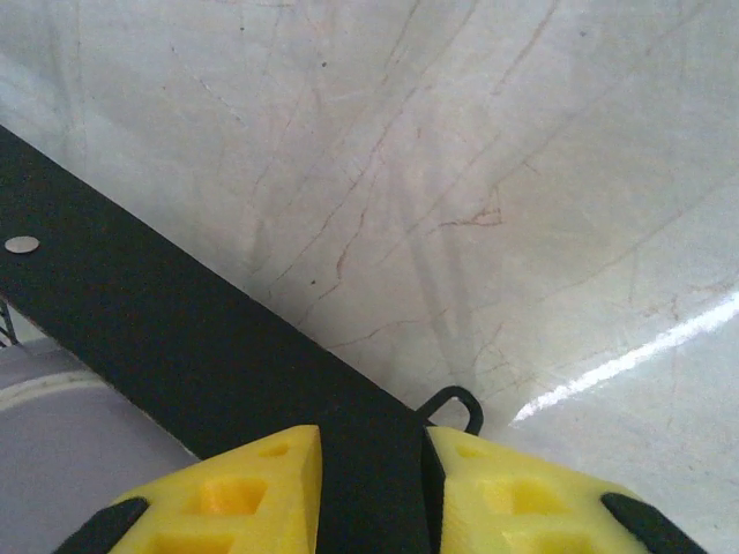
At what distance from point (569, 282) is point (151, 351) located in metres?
0.11

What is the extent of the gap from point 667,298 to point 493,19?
0.07m

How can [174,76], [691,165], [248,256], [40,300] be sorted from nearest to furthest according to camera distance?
[691,165] → [40,300] → [174,76] → [248,256]

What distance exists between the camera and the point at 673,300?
10.4 cm

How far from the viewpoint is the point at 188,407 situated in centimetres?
10.3

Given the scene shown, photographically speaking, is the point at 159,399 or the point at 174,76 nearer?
the point at 159,399

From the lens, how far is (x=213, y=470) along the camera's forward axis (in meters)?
0.07

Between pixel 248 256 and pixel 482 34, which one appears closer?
pixel 482 34

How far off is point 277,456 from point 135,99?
0.14 meters

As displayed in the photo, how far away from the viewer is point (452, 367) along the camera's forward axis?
0.14m

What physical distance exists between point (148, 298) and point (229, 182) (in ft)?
0.17

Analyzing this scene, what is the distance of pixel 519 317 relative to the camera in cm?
12.6

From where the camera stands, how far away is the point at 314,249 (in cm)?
15.1

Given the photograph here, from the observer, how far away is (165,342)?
0.379ft

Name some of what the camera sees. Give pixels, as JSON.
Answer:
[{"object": "lavender bowl", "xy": [58, 463]}]

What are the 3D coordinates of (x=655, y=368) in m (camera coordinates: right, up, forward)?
(0.073, -0.023, 0.113)

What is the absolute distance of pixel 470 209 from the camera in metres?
0.12

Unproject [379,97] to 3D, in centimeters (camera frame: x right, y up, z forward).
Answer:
(0.4, 4.7, 11.8)
